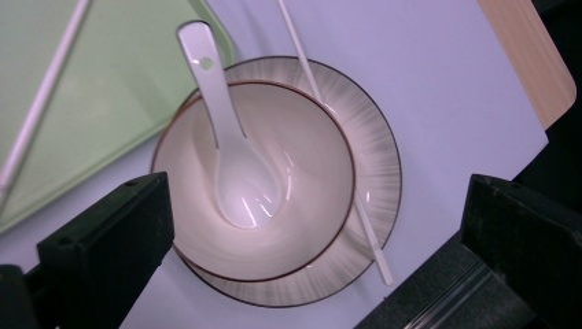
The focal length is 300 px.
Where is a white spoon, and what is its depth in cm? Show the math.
Position in the image: (247, 181)
Edge pixels: (191, 22), (259, 225)
Apparent size = sqrt((259 - 191)**2 + (225 - 22)**2) = 214 px
Real size ~ 13.6 cm
Depth = focal length * real size / apparent size = 300 * 13.6 / 214 = 19.1 cm
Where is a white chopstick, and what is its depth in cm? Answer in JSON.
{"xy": [17, 154], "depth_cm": 20.1}
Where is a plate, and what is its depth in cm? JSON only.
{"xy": [309, 284], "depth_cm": 22.6}
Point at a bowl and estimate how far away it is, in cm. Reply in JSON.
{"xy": [290, 126], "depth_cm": 20.6}
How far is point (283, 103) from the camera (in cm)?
18.6
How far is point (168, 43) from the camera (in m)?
0.23
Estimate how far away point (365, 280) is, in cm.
26.0
